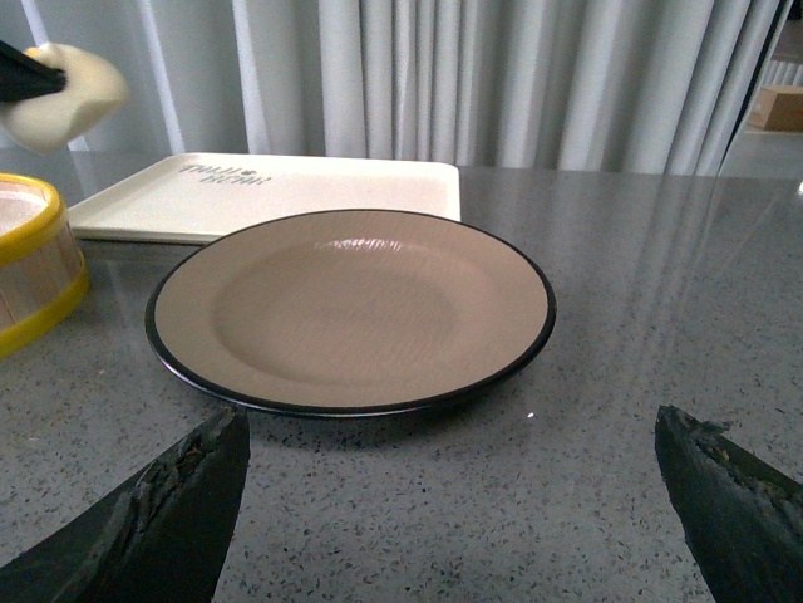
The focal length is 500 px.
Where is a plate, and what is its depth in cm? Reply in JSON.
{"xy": [351, 308], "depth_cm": 33.1}
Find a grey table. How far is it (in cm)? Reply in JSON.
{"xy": [627, 314], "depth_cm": 36.4}
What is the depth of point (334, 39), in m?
0.629
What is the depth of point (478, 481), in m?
0.229
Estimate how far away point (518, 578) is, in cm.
19.0
